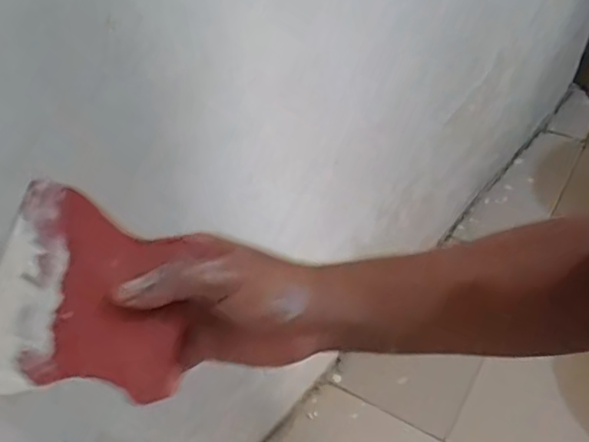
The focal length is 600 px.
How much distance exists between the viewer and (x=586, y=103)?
2278 mm

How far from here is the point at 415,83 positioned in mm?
1515

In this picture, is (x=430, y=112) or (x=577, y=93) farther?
(x=577, y=93)

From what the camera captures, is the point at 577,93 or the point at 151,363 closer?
the point at 151,363

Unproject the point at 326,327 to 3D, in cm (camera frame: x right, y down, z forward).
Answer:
(1.9, 6.3, 35.7)

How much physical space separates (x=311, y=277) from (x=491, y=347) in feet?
0.48

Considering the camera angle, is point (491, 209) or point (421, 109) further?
point (491, 209)

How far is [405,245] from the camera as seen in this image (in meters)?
1.66

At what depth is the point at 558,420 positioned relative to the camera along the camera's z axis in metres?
1.35

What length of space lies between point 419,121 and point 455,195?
39.9 centimetres

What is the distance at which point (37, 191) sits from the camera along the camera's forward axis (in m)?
0.35

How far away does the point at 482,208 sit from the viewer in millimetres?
1988

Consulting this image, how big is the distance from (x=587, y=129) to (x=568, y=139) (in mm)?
102

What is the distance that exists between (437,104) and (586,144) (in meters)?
0.93

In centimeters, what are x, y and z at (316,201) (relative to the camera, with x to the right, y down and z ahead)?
(4.7, -4.1, 129.2)

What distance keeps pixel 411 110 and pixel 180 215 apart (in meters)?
0.95

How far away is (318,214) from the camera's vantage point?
1316mm

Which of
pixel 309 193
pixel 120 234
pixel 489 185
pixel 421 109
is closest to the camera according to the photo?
pixel 120 234

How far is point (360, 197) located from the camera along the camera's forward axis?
1.34 m

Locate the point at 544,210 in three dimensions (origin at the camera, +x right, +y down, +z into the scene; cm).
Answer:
(85.5, -3.6, 209.1)

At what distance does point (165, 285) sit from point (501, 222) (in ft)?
6.00

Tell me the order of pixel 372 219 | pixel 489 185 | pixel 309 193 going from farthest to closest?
1. pixel 489 185
2. pixel 372 219
3. pixel 309 193

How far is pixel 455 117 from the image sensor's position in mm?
1651
